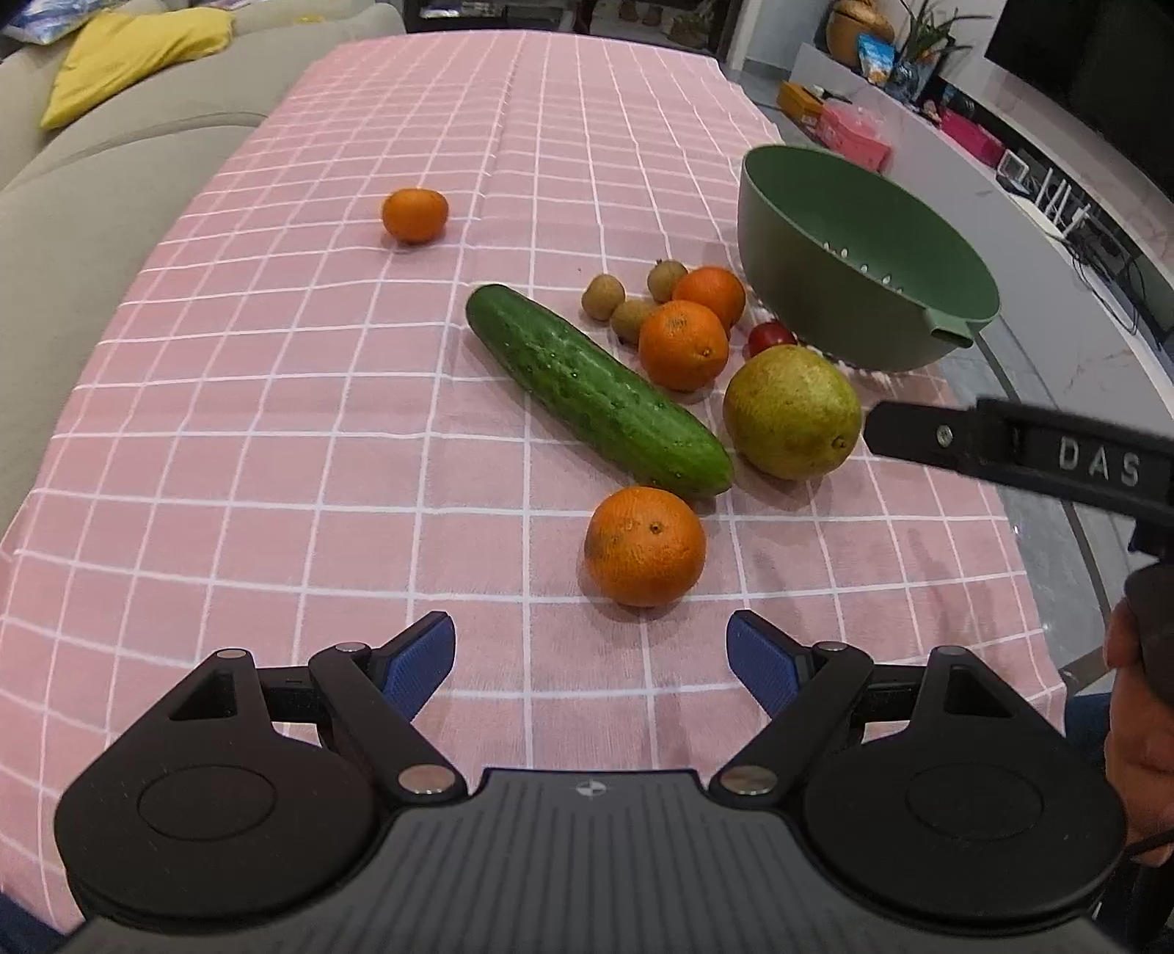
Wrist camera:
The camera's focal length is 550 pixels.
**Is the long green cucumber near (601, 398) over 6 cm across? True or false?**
false

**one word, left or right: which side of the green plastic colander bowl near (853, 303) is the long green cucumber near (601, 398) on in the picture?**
left

